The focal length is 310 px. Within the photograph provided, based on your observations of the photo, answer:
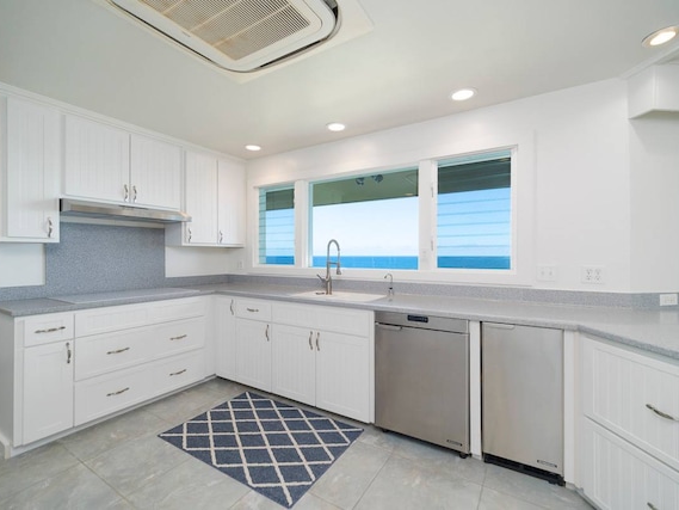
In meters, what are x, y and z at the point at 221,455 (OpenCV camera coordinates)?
(-0.74, 1.25, 1.97)

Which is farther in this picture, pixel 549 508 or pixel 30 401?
pixel 30 401

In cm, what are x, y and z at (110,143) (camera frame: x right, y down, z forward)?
(-188, -91, 261)

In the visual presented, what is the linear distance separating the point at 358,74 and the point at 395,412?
220cm

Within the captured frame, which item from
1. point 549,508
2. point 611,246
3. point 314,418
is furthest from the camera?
point 314,418

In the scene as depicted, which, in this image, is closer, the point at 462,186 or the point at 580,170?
the point at 580,170

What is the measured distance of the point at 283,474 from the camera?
1.80 metres

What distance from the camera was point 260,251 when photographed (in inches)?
149

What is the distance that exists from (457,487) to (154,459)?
1.79 m

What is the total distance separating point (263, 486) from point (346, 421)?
81 cm

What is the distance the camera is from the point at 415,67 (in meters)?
1.83

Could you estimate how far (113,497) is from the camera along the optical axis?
165 centimetres

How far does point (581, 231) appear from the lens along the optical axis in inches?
79.6

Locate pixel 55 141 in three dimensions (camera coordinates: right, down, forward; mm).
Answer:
(-2054, -823, 2307)

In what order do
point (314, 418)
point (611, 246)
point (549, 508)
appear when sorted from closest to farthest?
point (549, 508) → point (611, 246) → point (314, 418)

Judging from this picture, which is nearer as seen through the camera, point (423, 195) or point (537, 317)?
point (537, 317)

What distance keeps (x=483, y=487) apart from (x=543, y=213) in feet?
5.70

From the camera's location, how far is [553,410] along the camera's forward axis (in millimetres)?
1659

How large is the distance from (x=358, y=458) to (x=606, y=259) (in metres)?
2.00

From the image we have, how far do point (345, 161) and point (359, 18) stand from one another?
160 cm

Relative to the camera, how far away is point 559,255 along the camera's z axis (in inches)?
82.2

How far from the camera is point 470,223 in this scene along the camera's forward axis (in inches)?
98.6

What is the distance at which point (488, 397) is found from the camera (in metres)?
1.82
